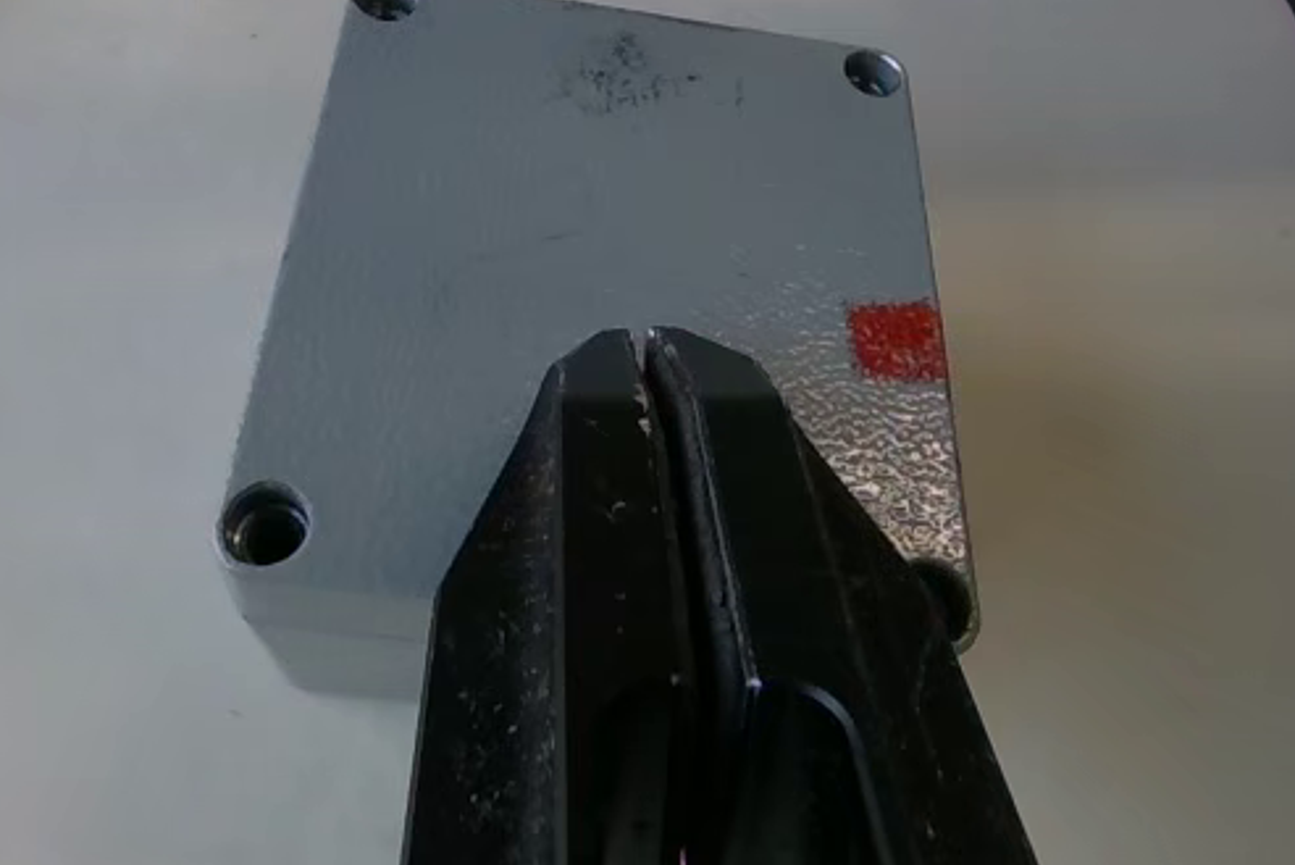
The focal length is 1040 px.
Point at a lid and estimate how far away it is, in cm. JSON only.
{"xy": [594, 219], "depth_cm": 11.7}
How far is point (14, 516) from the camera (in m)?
0.143
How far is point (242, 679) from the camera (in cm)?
13.6
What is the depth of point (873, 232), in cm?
11.9
